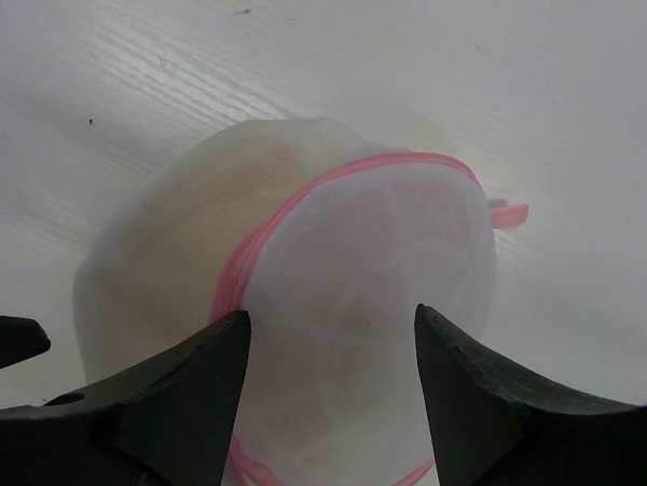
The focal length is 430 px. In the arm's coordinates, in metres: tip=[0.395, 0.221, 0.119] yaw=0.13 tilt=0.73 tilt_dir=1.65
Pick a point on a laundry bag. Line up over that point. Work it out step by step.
Laundry bag: pixel (305, 226)
Spot straight below the gripper: (330, 275)
Gap right in the picture ≈ -0.013 m
Gap up in the picture ≈ 0.027 m
Picture right, in the arm's axes = (cos(yaw), sin(yaw)) = (cos(0.13), sin(0.13)) = (0.992, 0.130)
Picture up, in the arm's axes = (-sin(yaw), cos(yaw)) = (-0.130, 0.992)
Move = gap right × picture right + gap up × picture up = -0.013 × (0.992, 0.130) + 0.027 × (-0.130, 0.992) = (-0.016, 0.025) m
Target = tip + move = (0.395, 0.221) + (-0.016, 0.025) = (0.379, 0.246) m
Length of the move = √((-0.016)² + 0.025²) = 0.030 m
Already lined up (within 0.02 m)? 0.030 ≥ 0.02, so no
